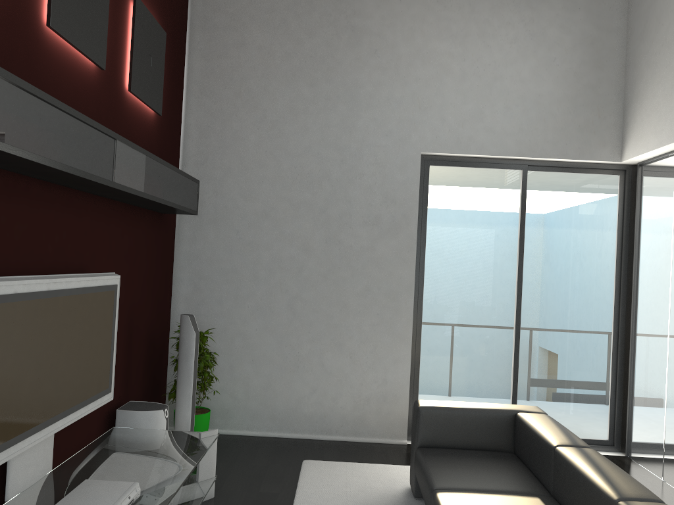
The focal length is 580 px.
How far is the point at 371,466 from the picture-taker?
15.4 feet

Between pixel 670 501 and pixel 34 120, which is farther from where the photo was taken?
pixel 670 501

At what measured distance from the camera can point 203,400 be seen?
5414 mm

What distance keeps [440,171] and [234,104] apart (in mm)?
2031

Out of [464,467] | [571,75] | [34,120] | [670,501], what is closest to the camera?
[34,120]

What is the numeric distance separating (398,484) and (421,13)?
413cm

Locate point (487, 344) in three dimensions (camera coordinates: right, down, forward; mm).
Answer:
(1414, 870, 5488)

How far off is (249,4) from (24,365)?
4.08 metres

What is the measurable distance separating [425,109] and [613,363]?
9.73 feet

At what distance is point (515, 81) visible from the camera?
5.43 m

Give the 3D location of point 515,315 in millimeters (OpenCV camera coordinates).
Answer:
(1674, 597, 5489)

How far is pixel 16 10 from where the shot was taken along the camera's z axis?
2731 mm

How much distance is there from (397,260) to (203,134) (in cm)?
216

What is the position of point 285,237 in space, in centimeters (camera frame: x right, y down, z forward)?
(-47, -14, 543)

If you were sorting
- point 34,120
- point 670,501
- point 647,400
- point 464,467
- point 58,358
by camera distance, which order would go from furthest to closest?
point 647,400 → point 670,501 → point 464,467 → point 58,358 → point 34,120

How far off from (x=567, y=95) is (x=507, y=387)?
2.78m

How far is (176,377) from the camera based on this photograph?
5046mm

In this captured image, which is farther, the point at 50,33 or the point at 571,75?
the point at 571,75

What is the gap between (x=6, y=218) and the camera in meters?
2.74

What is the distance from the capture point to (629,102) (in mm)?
5300

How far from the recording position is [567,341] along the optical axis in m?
5.50

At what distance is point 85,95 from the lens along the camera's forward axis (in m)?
3.49

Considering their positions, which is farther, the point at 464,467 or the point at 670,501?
the point at 670,501
